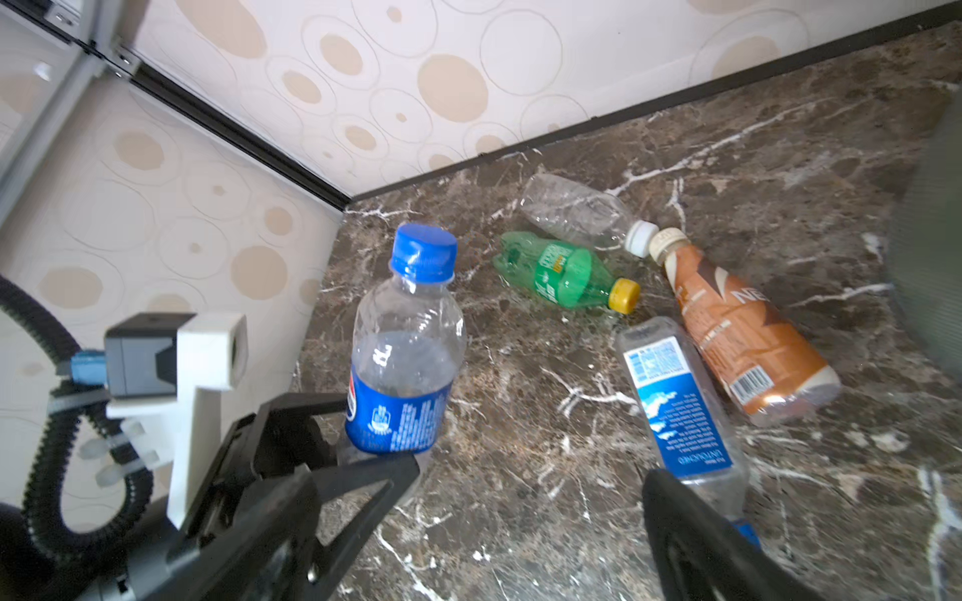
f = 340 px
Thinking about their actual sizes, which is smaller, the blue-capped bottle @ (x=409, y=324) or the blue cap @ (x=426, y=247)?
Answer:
blue cap
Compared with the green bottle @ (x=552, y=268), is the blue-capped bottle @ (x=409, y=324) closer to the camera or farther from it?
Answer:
closer
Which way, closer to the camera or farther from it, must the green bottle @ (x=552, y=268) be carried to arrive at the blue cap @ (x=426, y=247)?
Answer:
closer
